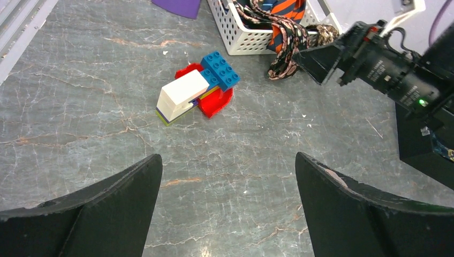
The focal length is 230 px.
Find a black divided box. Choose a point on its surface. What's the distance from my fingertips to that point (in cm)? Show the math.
Where the fingertips would meet: pixel (227, 158), depth ≈ 14.9 cm
Black divided box: pixel (416, 155), depth ≈ 56.1 cm
Ahead = object depth − fingertip depth = 56.1 − 14.9 = 41.2 cm
Right of the fingertips ≈ 45.9 cm
Down from the fingertips ≈ 4.4 cm
Total distance = √(ahead² + right² + down²) = √(41.2² + 45.9² + 4.4²) = 61.8 cm
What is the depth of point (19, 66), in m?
0.32
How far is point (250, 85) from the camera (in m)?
0.48
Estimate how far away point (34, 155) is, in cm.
29.1
